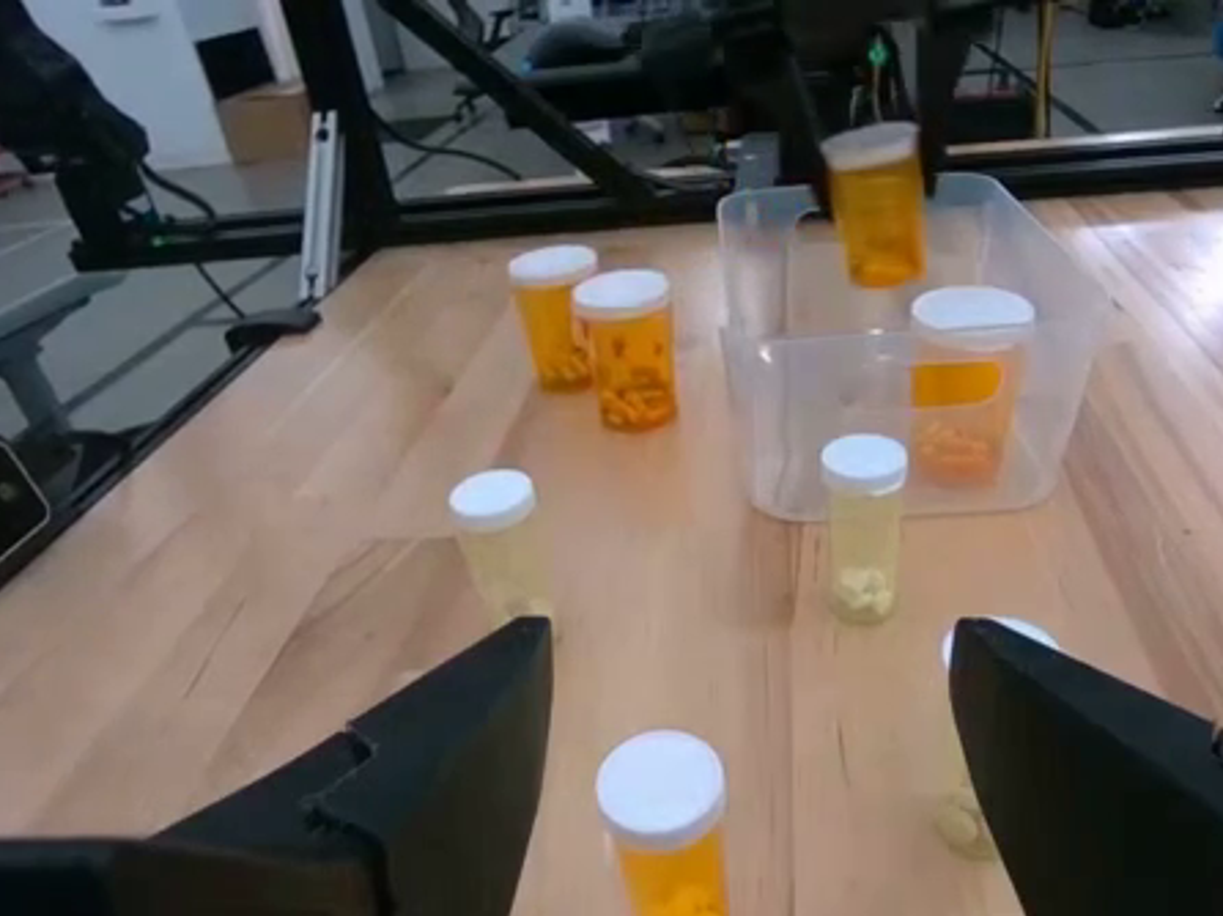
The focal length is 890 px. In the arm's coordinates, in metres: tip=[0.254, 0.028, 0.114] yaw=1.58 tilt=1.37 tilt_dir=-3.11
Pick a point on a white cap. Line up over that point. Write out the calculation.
White cap: pixel (659, 782)
Spot straight below the gripper: below the picture
Error right in the picture ≈ -0.021 m
Error up in the picture ≈ 0.033 m
Picture right, in the arm's axes = (cos(yaw), sin(yaw)) = (cos(1.58), sin(1.58)) = (-0.009, 1.000)
Picture up, in the arm's axes = (-sin(yaw), cos(yaw)) = (-1.000, -0.009)
Move = error right × picture right + error up × picture up = -0.021 × (-0.009, 1.000) + 0.033 × (-1.000, -0.009) = (-0.033, -0.021) m
New position = tip + move = (0.254, 0.028) + (-0.033, -0.021) = (0.221, 0.007) m
Length of the move = √((-0.033)² + (-0.021)²) = 0.039 m
Lined up to begin with (within 0.02 m)? 0.039 ≥ 0.02, so no
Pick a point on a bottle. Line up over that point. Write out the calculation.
Bottle: pixel (865, 462)
Spot straight below the gripper: below the picture
Error right in the picture ≈ 0.039 m
Error up in the picture ≈ 0.154 m
Picture right, in the arm's axes = (cos(yaw), sin(yaw)) = (cos(1.58), sin(1.58)) = (-0.009, 1.000)
Picture up, in the arm's axes = (-sin(yaw), cos(yaw)) = (-1.000, -0.009)
Move = error right × picture right + error up × picture up = 0.039 × (-0.009, 1.000) + 0.154 × (-1.000, -0.009) = (-0.154, 0.038) m
New position = tip + move = (0.254, 0.028) + (-0.154, 0.038) = (0.100, 0.066) m
Length of the move = √((-0.154)² + 0.038²) = 0.159 m
Lined up to begin with (within 0.02 m)? 0.159 ≥ 0.02, so no
